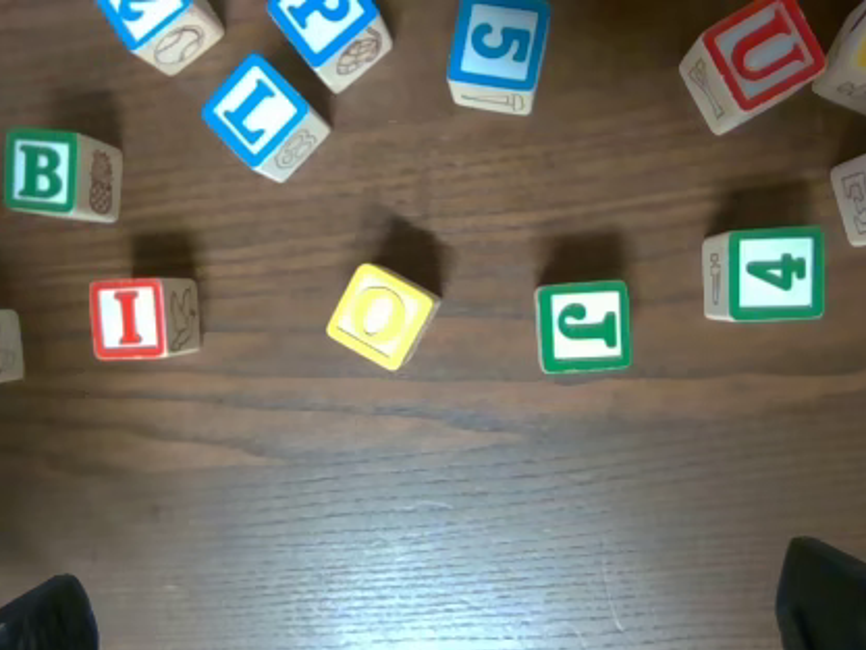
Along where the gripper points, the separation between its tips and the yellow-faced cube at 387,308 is 15.3 cm.
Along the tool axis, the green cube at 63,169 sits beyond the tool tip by 18.4 cm.
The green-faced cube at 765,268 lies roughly 18.1 cm from the fingertips.
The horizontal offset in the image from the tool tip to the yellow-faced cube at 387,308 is 1.1 cm left.
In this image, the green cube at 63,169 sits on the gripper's left.
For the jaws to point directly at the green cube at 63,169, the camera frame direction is up.
